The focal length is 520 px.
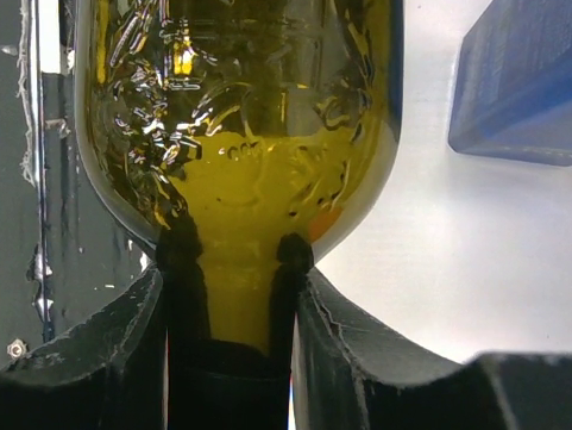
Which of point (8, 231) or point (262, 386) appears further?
point (8, 231)

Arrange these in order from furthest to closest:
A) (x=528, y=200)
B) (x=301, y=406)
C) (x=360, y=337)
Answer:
(x=528, y=200) → (x=301, y=406) → (x=360, y=337)

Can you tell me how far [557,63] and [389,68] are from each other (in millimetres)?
60

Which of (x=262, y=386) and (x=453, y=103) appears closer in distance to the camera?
(x=262, y=386)

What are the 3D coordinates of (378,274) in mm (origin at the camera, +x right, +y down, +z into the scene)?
(46, 30, 263)

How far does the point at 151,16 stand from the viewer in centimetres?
9.1

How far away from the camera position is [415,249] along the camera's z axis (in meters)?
0.262

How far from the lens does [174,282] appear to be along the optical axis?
0.109m

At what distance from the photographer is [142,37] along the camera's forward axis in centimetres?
9.2

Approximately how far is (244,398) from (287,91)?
62 millimetres

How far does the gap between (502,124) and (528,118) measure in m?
0.022

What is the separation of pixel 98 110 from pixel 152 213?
0.91 inches

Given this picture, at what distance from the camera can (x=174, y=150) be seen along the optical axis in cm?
9.4

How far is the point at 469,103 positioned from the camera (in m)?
0.225

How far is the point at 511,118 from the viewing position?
17.7 cm

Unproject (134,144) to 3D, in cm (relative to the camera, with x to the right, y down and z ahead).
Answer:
(-2.9, -1.3, 9.6)

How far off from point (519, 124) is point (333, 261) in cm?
11.6

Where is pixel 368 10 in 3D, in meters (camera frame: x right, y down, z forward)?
(0.015, -0.039, 0.098)

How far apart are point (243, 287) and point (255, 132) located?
32 millimetres

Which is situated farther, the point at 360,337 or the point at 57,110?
the point at 57,110

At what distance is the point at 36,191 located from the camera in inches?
10.80

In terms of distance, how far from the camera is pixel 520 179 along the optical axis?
257 mm

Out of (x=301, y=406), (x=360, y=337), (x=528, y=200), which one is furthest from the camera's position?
(x=528, y=200)
